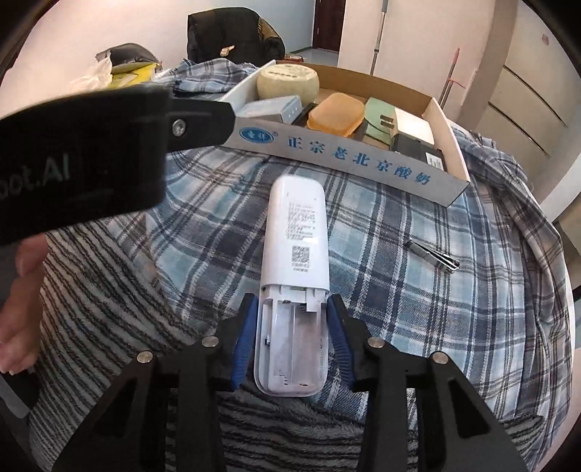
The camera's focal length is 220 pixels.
> What depth does the camera see point (285, 135) at, in mm? Number only.
169
> Pick the farther one: point (278, 266) or point (381, 60).
point (381, 60)
> What depth does the camera see point (172, 198) at, in mm? Number only.
169
> Say the depth of point (349, 320). Measure in mm. Number only.
93
> Work out how far point (463, 284) is from the camera's viewpoint. Measure in mm. Number only.
137
> From where this photo was taken, how far away is point (193, 250), in mm? Number only.
147
